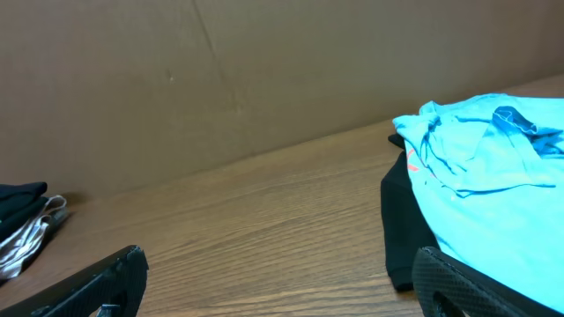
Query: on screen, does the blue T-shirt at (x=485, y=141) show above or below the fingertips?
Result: Above
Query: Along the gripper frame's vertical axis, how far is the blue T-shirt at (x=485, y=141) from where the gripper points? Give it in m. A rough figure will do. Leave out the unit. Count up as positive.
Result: -0.07
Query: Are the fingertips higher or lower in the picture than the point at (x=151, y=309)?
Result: Higher
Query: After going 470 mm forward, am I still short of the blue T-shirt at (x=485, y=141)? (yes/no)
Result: No
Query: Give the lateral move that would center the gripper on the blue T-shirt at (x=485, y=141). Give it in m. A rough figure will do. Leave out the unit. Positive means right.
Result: 0.28
